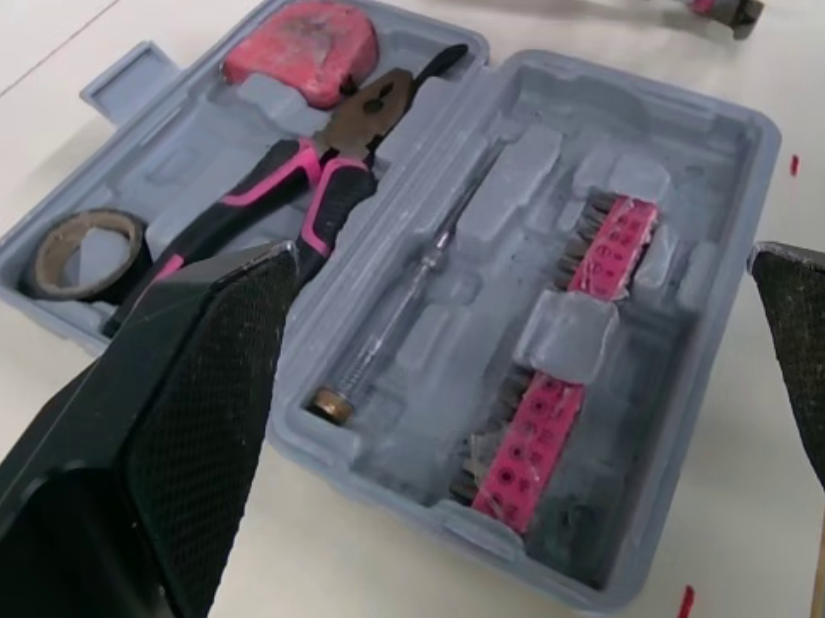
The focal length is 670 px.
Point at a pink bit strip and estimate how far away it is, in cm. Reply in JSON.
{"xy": [536, 436], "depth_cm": 20.0}
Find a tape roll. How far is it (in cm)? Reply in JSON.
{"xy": [41, 281], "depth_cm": 24.5}
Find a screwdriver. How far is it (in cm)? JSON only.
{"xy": [335, 397], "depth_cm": 21.3}
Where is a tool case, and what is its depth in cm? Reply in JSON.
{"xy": [577, 130], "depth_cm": 28.3}
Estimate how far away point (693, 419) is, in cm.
20.4
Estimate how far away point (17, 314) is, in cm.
24.8
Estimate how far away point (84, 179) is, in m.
0.267
